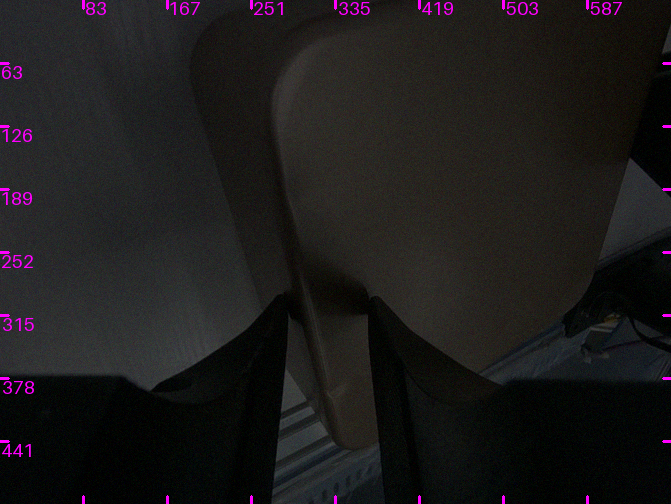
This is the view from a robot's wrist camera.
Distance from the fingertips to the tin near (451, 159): 7 centimeters.
